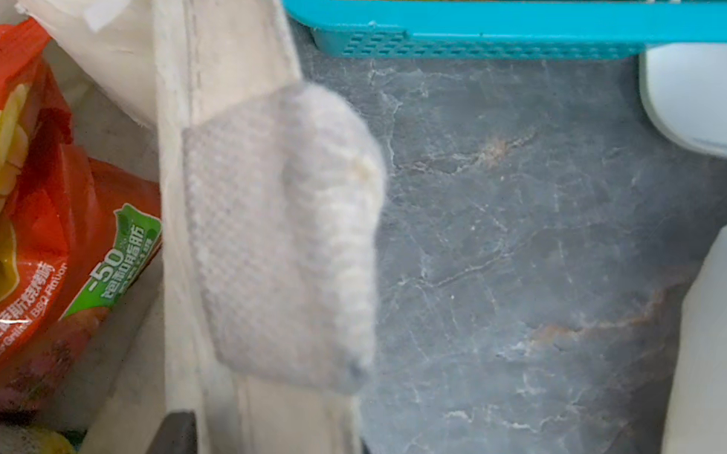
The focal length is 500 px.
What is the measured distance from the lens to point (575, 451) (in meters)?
0.313

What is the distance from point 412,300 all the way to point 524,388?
7.1 centimetres

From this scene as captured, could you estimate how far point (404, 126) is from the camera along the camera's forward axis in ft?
1.047

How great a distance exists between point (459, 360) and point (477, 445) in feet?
0.131

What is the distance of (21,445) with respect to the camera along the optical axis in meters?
0.188

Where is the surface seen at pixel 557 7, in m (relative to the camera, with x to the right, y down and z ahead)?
(0.079, -0.088, 0.227)

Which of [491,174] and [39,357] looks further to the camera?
[491,174]

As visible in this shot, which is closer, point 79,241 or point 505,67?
point 79,241

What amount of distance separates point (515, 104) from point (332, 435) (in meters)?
0.303

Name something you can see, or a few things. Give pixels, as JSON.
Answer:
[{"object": "canvas tote", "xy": [220, 28]}]

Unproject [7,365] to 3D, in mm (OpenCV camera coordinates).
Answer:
(-147, 55, 188)

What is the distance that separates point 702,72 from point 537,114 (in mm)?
101

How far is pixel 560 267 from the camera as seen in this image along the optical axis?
32.6cm

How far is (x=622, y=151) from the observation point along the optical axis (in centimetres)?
34.4

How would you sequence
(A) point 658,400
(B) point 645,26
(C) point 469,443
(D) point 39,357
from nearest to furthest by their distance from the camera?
(D) point 39,357 → (B) point 645,26 → (C) point 469,443 → (A) point 658,400

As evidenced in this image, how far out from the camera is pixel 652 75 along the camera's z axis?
33.9 centimetres

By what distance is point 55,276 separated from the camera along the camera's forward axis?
0.603 ft

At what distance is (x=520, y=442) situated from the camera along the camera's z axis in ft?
1.010
